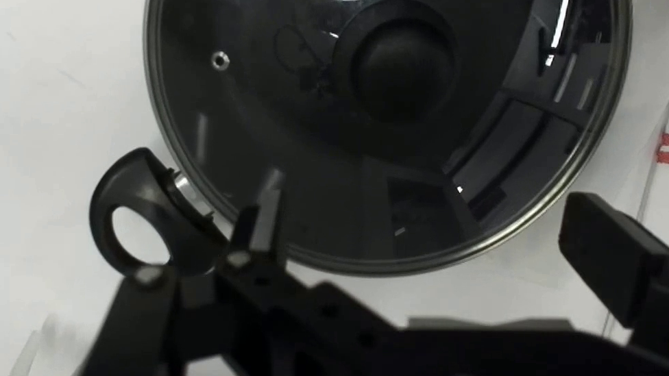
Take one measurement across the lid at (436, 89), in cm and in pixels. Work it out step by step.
True span ~ 24.1 cm
Endpoints: (149, 89), (619, 89)
Span in the image = 619 - 149 = 470 px
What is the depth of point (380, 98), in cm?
21.4
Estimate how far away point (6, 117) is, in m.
0.375
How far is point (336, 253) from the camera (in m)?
0.295
